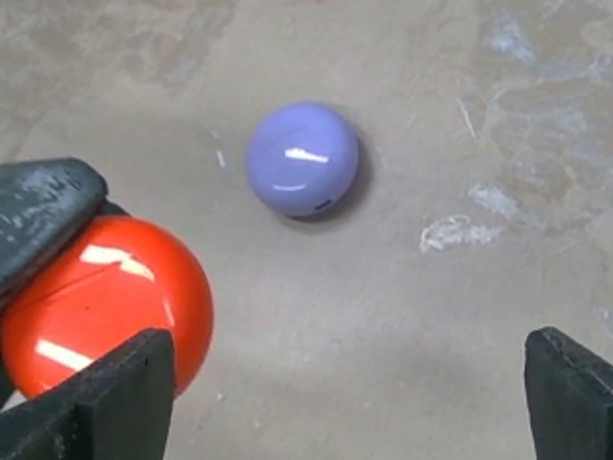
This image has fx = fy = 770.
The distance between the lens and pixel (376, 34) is 0.354 m.
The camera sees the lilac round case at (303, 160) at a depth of 0.322 m.
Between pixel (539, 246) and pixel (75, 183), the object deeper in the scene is pixel (539, 246).
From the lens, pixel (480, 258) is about 0.303 m away.
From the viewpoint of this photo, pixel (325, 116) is 0.326 m away.
